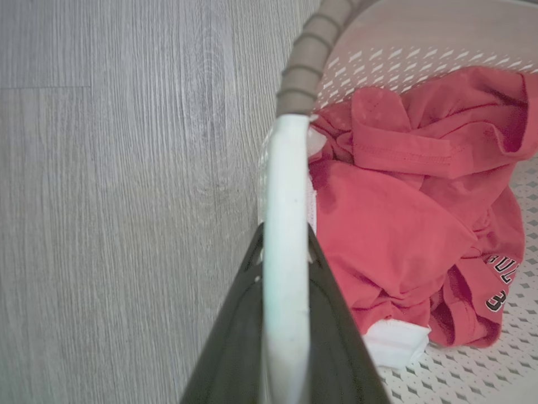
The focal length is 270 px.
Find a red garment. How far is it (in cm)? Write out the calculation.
Position in the image: (420, 226)
Endpoints: (423, 325), (458, 70)
Size in the image = sqrt((458 - 423)^2 + (325 - 70)^2) = 257 px
True size ≈ 17.7 cm
Distance from the camera = focal length * true size / size in the image = 270 * 17.7 / 257 = 18.6 cm
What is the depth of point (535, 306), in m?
0.218
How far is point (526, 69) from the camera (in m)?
0.166
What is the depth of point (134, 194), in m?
0.240
